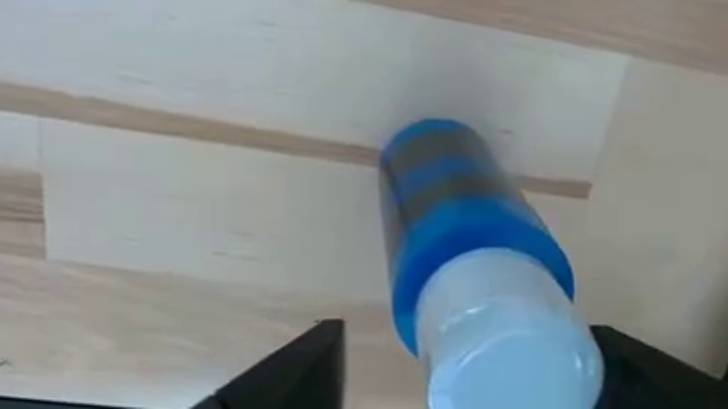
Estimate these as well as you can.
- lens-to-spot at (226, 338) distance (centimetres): 20.1
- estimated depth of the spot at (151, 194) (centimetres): 18.2
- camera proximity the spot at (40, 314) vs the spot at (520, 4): spot at (520, 4)
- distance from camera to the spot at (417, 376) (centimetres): 20.8
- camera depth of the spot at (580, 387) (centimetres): 8.5
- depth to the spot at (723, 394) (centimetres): 7.2
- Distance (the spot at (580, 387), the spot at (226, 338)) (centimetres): 14.0
